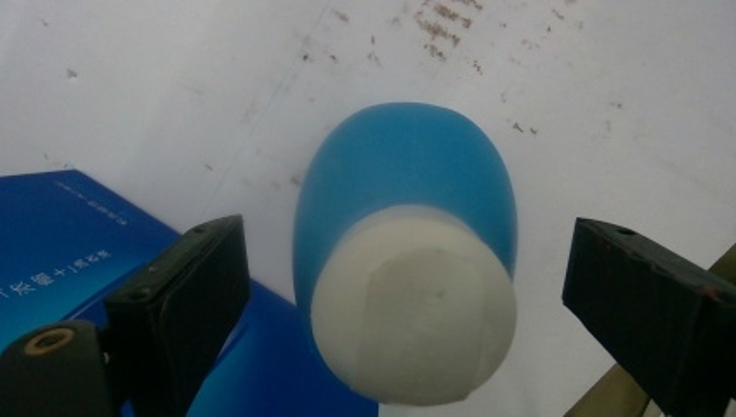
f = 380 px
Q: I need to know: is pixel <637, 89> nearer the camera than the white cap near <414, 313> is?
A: no
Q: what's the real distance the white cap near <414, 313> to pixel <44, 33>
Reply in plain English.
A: Estimated: 30 cm.
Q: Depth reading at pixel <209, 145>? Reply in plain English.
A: 24 cm.
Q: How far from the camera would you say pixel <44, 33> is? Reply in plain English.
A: Close to 23 cm.
